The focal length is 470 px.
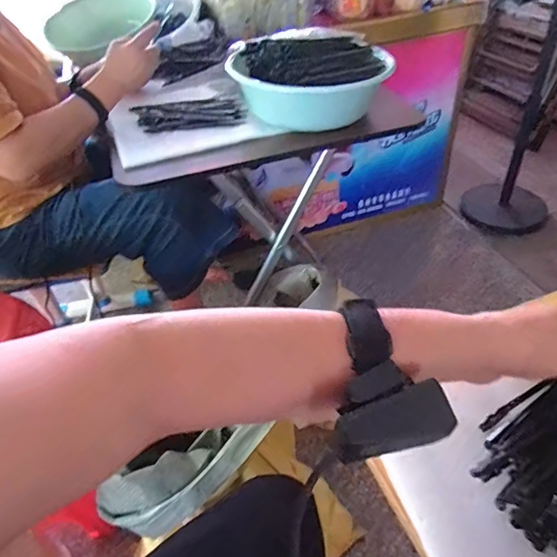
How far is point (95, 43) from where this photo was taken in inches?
48.64

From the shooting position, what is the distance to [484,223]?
5.779 feet

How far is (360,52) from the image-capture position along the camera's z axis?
2.755 ft

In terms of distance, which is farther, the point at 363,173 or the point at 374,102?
the point at 363,173

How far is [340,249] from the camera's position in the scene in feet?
5.576

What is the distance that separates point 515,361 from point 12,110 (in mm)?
869

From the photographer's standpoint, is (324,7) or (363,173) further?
(363,173)

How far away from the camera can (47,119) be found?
2.785 feet

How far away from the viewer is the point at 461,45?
4.809 ft

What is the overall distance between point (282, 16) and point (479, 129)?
1274mm

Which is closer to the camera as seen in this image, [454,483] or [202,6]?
[454,483]

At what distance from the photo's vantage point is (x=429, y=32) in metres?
1.391

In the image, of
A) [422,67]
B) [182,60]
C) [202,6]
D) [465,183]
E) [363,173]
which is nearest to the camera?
[182,60]

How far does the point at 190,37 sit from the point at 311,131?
611mm

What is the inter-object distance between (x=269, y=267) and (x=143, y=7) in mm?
842

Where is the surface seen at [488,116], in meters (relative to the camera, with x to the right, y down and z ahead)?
(0.985, -0.758, 2.181)

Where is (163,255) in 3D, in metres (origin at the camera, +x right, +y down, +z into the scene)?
(-0.253, -0.051, 1.026)

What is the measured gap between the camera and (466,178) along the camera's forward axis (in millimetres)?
1937

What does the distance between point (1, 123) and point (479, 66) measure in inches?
91.45

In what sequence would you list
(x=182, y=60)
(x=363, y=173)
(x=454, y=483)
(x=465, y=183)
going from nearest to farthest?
(x=454, y=483), (x=182, y=60), (x=363, y=173), (x=465, y=183)

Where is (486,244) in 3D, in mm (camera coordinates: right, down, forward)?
(757, -125, 1695)

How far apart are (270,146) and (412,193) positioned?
3.532 ft

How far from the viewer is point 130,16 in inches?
50.62
